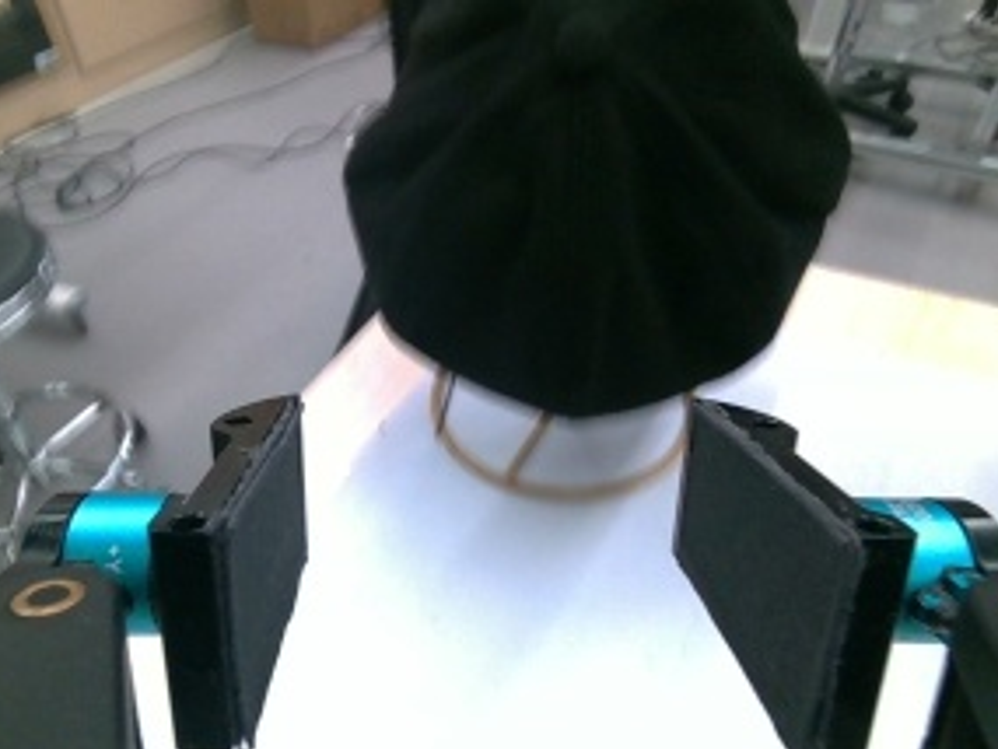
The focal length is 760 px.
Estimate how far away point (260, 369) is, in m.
1.47
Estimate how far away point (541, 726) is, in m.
0.33
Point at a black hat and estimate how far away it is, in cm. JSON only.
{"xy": [597, 166], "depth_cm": 27.4}
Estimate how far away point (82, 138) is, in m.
2.29
